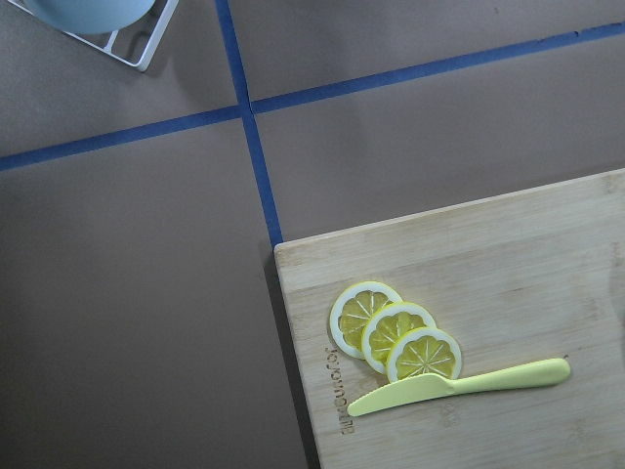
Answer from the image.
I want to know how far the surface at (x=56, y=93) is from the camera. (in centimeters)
34.1 centimetres.
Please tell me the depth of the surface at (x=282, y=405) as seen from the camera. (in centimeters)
36.2 centimetres.
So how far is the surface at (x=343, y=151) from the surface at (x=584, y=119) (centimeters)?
19.5 centimetres.
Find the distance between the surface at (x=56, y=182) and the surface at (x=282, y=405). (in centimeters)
24.6 centimetres.
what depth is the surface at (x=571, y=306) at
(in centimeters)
35.6 centimetres.
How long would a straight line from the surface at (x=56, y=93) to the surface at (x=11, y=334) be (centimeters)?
18.8 centimetres.
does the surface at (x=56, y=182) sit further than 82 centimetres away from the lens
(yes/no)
No.
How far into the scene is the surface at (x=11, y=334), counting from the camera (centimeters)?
34.9 centimetres.
